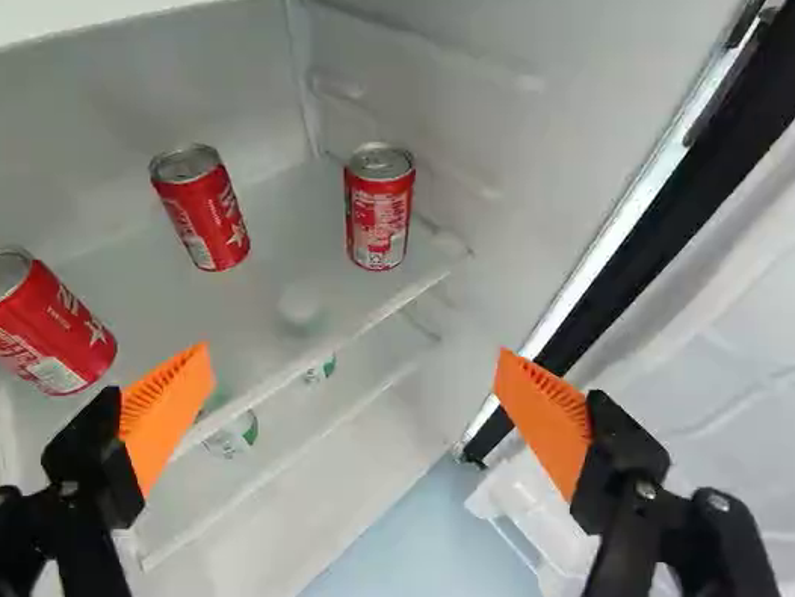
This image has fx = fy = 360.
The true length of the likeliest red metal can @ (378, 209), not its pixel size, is 11.1cm.
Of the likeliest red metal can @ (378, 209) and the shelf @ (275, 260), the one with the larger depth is the shelf.
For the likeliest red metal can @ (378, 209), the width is 5.4cm.
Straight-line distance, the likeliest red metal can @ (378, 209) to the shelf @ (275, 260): 12.9cm.
